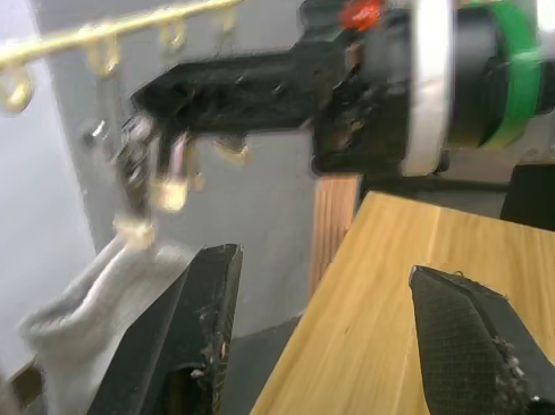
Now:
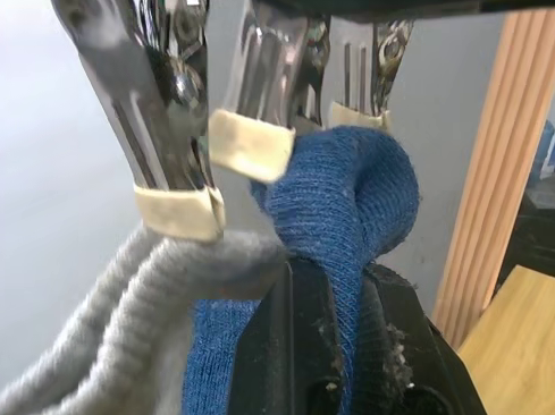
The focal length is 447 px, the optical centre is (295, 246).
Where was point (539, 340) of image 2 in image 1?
[385, 244]
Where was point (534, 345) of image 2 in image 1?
[382, 248]
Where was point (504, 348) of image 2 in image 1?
[361, 254]
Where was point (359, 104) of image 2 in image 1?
hidden
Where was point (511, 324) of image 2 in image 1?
[365, 237]
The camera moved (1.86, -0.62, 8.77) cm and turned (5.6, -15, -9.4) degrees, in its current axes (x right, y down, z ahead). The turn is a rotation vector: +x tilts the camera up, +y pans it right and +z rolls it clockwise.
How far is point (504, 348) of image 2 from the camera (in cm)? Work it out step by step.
In image 1: (361, 254)
Lens distortion: small
Without the rotation = (361, 254) rotated by (-5.6, 15, 9.4) degrees = (483, 322)
Shift in y = 322 − 348 = -26 px
Pixels from centre = 322 − 246 = 76 px
Depth = (focal length × move down − pixels from centre × move ahead) / shift = (447 × (-0.62) − 76 × 8.77) / (-26) = (-277.14 − 666.52) / (-26) = -943.66 / (-26) = 36.3 cm
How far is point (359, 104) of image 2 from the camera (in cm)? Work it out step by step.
In image 1: hidden, so can't triangulate
Depth by eye ≈ 15.5 cm
